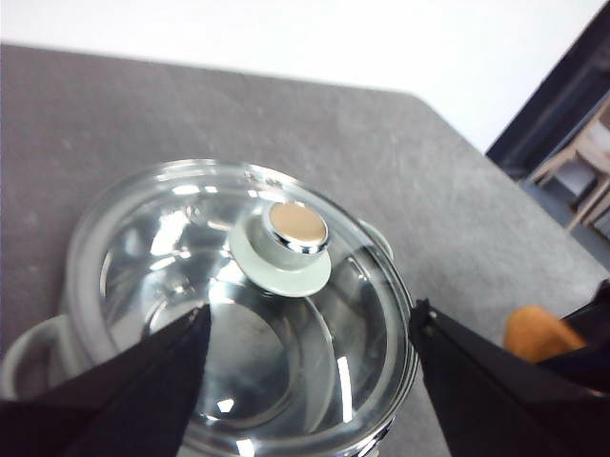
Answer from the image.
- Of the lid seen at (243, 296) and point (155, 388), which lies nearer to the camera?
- point (155, 388)
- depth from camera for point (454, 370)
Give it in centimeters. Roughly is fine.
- approx. 10cm
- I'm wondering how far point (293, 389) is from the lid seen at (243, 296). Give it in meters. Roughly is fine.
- approx. 0.10m
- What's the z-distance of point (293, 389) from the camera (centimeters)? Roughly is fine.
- approx. 38cm
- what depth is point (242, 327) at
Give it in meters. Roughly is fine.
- approx. 0.42m
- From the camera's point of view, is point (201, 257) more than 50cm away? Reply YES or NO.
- NO
